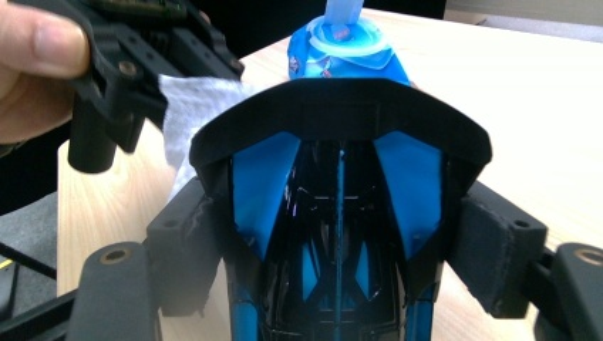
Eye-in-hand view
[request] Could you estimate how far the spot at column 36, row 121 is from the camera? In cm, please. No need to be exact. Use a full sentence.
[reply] The depth of the spot at column 36, row 121 is 17 centimeters.
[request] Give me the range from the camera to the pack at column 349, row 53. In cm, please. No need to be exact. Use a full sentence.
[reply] The distance between the lens and the pack at column 349, row 53 is 29 centimeters.
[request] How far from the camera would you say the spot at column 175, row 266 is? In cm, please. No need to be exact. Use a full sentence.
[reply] The camera is separated from the spot at column 175, row 266 by 6 centimeters.
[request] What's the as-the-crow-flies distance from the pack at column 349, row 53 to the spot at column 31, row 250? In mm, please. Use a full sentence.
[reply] Measured in 3D, the distance from the pack at column 349, row 53 to the spot at column 31, row 250 is 1681 millimeters.
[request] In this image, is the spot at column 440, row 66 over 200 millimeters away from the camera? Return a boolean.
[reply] True
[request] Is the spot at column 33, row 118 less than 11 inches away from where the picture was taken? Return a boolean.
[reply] True
